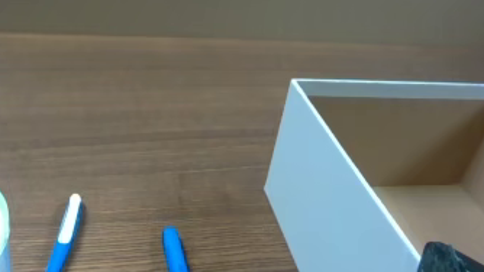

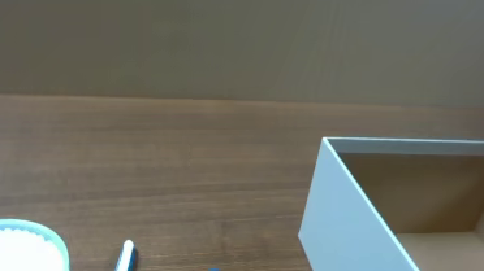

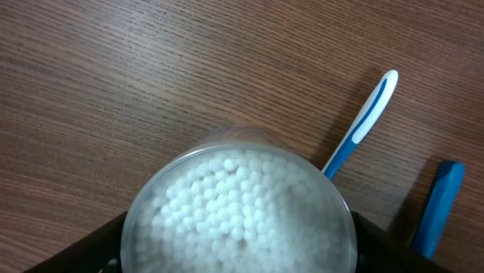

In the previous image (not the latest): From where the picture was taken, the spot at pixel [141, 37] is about 56.9 centimetres away.
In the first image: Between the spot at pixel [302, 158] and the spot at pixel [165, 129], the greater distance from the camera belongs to the spot at pixel [165, 129].
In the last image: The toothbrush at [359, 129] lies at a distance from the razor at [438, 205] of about 7.3 centimetres.
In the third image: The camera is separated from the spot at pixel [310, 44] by 15.3 centimetres.
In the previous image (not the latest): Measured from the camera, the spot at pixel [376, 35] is 63.9 centimetres away.
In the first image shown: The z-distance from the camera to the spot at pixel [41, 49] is 52.8 centimetres.
